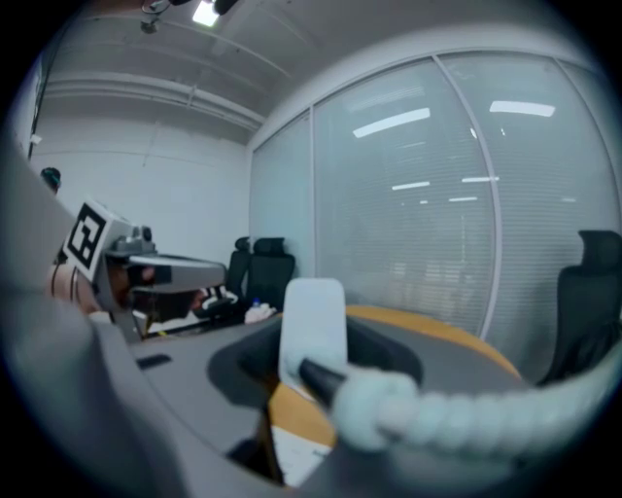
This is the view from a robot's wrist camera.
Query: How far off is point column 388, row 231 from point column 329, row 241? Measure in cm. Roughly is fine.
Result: My estimate is 39 cm.
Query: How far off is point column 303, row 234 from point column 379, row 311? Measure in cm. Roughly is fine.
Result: My estimate is 77 cm.
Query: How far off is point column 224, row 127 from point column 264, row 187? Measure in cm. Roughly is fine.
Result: My estimate is 135 cm.
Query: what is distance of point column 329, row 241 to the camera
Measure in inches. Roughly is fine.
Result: The camera is 39 in from point column 329, row 241.
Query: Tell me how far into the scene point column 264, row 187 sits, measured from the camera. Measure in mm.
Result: Depth: 1529 mm.
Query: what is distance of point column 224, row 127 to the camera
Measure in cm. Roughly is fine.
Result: Point column 224, row 127 sits about 162 cm away.
